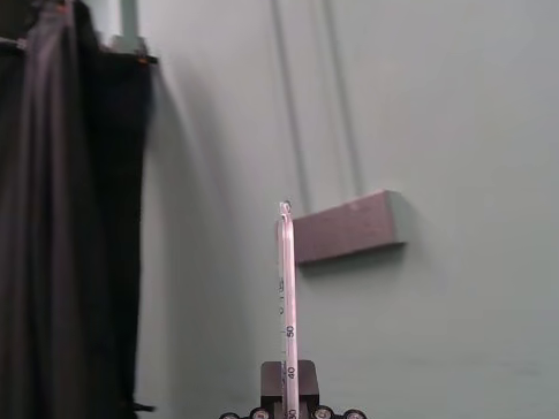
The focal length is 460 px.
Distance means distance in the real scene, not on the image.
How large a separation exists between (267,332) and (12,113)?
2.897 feet

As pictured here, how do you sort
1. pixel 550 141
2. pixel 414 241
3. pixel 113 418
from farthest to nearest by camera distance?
pixel 113 418, pixel 414 241, pixel 550 141

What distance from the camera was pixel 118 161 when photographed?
1.26 meters

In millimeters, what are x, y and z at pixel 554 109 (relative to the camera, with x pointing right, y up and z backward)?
(350, 127, -588)

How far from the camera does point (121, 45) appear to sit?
1377 millimetres

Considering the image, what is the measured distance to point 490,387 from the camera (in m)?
0.64

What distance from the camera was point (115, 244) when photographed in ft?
3.96

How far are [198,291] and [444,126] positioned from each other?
0.74 meters

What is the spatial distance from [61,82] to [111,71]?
0.30m

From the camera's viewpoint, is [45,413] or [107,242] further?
[107,242]

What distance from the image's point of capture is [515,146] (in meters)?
0.62

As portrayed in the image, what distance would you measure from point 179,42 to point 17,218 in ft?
2.13

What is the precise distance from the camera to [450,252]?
0.69 metres

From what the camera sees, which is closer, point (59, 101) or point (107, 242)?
point (59, 101)

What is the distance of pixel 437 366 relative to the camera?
69.3 centimetres

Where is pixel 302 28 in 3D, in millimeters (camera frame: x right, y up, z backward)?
(46, 368, -922)

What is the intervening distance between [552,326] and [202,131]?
0.89 m

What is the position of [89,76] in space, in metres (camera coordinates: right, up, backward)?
(-0.497, 0.348, -1.163)

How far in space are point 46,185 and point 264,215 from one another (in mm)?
485

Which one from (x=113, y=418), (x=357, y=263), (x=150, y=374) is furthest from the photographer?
(x=150, y=374)

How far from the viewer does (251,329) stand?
1.01 metres

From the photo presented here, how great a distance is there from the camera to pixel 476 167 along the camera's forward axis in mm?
660
